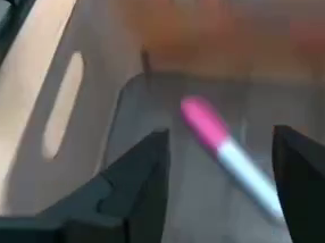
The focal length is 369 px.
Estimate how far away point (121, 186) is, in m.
0.068
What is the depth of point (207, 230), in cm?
19.7
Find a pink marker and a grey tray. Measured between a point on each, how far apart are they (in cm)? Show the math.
Pink marker: at (227, 144), depth: about 22.0 cm
Grey tray: at (101, 19), depth: about 20.3 cm
Offset in the image plane: about 10.1 cm
Depth offset = 22.0 - 20.3 = 1.7 cm
Straight-line distance = sqrt(offset in the image plane^2 + depth offset^2) = sqrt(10.1^2 + 1.7^2) = 10.2 cm
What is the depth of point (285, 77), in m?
0.243
